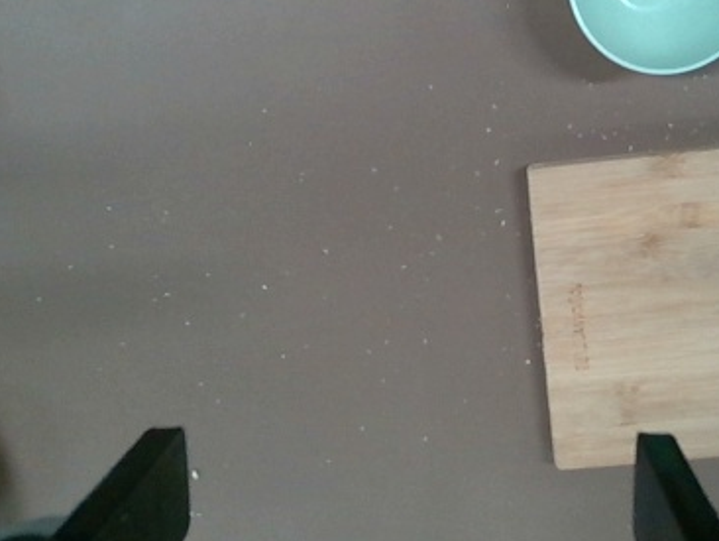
**how much further forward from the gripper tips to the wooden cutting board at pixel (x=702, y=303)**
The wooden cutting board: 36.9 centimeters.

**Left or right of the claw is the wooden cutting board?**
Right, that's it.

